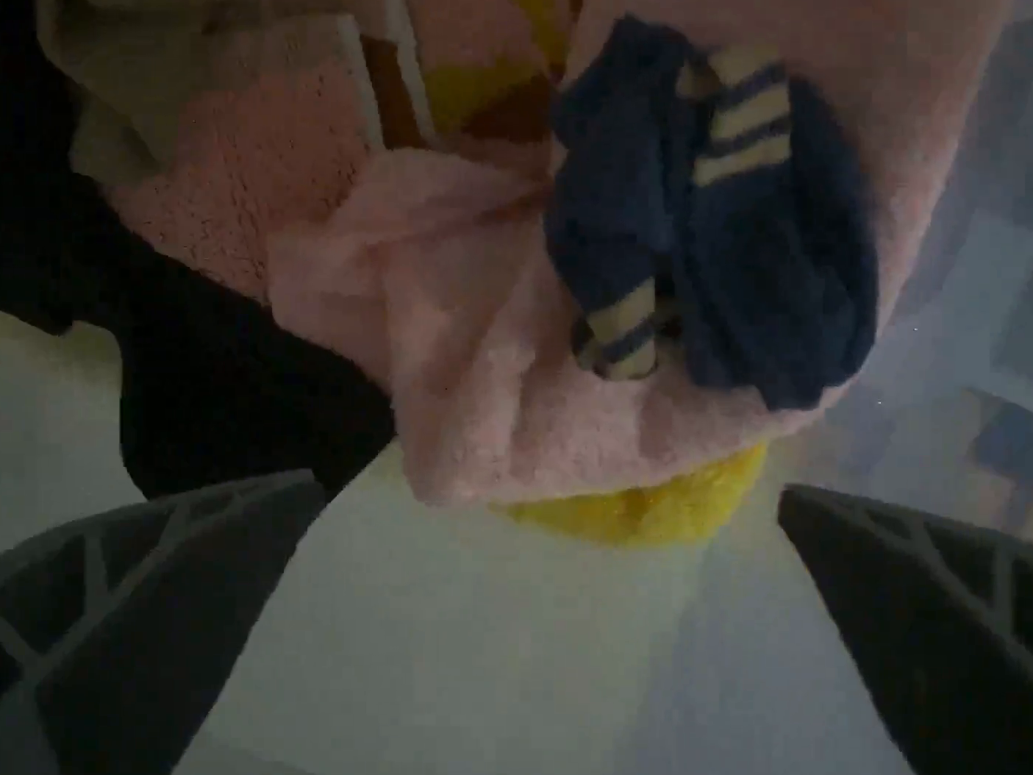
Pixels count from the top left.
Which half of the photo, left or right, would you crop off to keep the navy socks located at (713,212)?

left

Does the part of the black garment located at (23,212) lie within pixel columns width / 2 to width?

no

